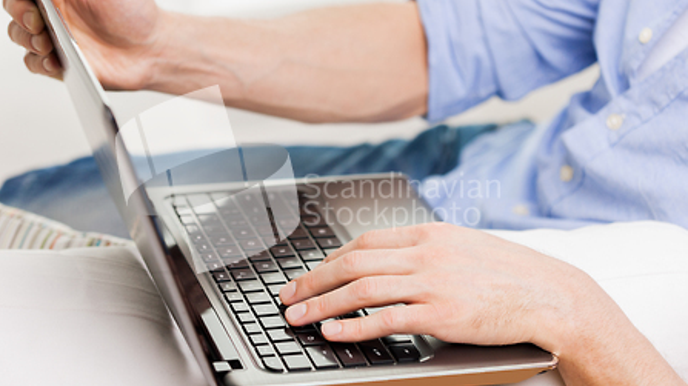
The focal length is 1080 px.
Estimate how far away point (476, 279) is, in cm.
59.4
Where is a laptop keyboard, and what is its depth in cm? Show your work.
Pixel: (267, 272)
Opposite edges: (199, 196), (356, 365)
Apparent size = sqrt((356 - 199)**2 + (365 - 196)**2) = 231 px
Actual size ~ 14.0 cm
Distance = focal length * actual size / apparent size = 1080 * 14.0 / 231 = 65.5 cm
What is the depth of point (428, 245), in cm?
61.1
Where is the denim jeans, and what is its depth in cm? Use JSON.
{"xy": [99, 208], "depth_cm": 87.8}
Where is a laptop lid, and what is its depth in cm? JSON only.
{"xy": [123, 176], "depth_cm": 54.7}
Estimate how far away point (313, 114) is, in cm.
92.2
